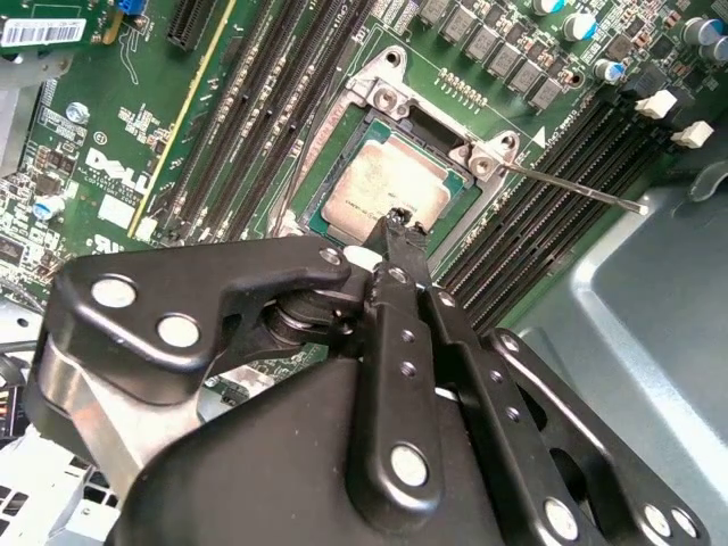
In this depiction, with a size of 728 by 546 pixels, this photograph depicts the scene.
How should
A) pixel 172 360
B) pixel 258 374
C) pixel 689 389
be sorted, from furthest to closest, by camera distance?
pixel 258 374 → pixel 689 389 → pixel 172 360

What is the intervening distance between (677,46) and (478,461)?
172mm

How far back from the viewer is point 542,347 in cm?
20.1

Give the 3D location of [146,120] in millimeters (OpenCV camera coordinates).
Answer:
(-85, -59, 176)

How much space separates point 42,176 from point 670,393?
247 mm

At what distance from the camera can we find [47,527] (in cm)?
21.0

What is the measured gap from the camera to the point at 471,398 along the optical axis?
0.296ft

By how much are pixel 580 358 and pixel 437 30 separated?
13.7cm

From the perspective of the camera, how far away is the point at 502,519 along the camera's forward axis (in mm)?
69

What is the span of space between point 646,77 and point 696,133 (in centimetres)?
2.9

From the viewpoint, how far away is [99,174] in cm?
18.7

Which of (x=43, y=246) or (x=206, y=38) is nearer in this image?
(x=206, y=38)

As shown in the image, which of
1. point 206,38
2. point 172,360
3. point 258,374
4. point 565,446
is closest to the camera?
point 172,360

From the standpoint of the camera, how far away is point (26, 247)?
203 millimetres

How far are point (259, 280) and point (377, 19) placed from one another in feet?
0.381

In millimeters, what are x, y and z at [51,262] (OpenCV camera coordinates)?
(-144, -4, 207)

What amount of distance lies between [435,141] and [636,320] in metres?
0.103

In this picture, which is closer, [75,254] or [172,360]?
[172,360]

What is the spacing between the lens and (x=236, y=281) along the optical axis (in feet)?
0.283

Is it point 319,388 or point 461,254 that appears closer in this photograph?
point 319,388

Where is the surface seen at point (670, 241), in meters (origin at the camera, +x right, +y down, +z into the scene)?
(0.120, -0.011, 0.174)

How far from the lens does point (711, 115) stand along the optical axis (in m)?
0.175

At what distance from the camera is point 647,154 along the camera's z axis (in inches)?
7.11
